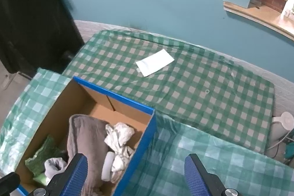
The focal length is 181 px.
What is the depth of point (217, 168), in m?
0.382
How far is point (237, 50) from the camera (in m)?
0.780
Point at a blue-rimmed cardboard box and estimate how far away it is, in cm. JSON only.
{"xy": [115, 96], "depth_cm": 38.3}
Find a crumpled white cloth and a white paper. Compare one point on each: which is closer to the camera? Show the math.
Crumpled white cloth: pixel (119, 137), depth ≈ 41.4 cm
White paper: pixel (155, 62), depth ≈ 94.4 cm
Depths: 41.4 < 94.4
Closer: crumpled white cloth
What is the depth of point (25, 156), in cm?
35.1
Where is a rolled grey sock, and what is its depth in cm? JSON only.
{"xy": [53, 166], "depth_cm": 36.5}
